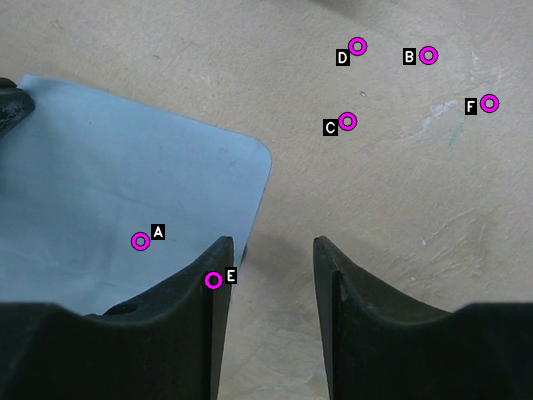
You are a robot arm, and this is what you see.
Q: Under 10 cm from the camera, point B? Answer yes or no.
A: no
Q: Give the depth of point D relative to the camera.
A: approx. 16.2 cm
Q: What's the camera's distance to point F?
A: approx. 16.1 cm
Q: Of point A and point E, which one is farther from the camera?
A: point A
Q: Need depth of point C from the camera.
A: approx. 16.8 cm
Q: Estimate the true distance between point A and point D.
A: approx. 14.6 cm
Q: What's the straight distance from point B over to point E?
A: approx. 14.1 cm
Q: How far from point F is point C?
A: approx. 6.6 cm
